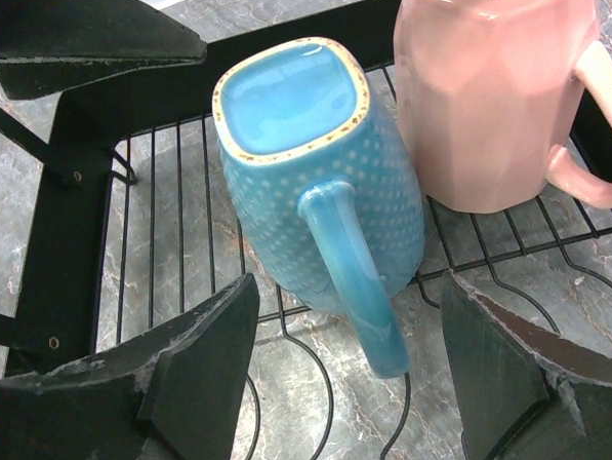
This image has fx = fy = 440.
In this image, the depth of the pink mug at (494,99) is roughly 156 millimetres.
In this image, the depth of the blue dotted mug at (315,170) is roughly 122 millimetres.
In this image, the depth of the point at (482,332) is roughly 96 millimetres.
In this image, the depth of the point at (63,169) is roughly 259 millimetres.
